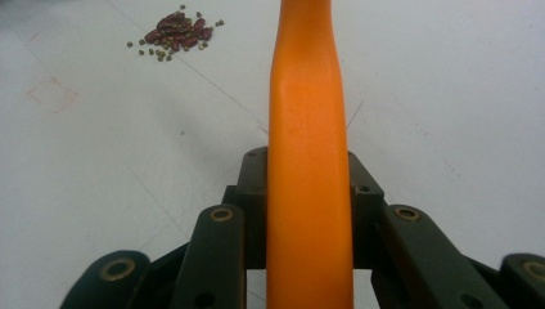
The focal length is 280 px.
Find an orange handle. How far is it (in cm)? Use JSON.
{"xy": [309, 223], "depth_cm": 7.1}
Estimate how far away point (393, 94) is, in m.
0.22
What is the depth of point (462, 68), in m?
0.23
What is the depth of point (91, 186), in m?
0.20
